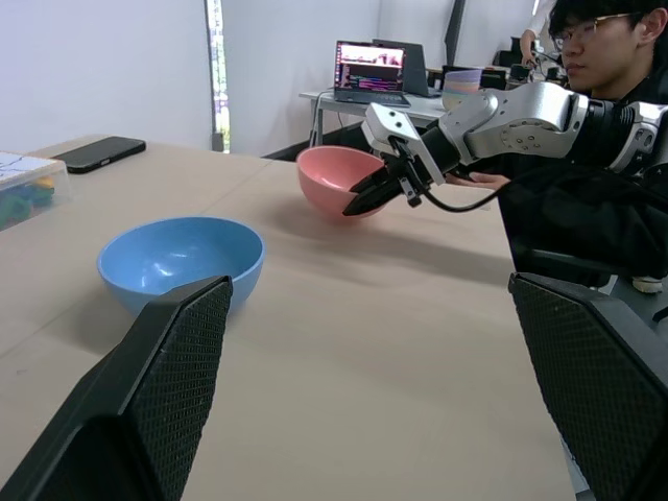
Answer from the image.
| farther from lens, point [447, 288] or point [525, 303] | Point [447, 288] |
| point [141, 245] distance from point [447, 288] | 11.7 inches |
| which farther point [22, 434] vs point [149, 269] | Point [149, 269] |
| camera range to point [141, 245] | 15.2 inches |
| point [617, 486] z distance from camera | 2.5 inches |
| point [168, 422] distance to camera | 2.6 inches |
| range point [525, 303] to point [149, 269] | 14.3 inches |
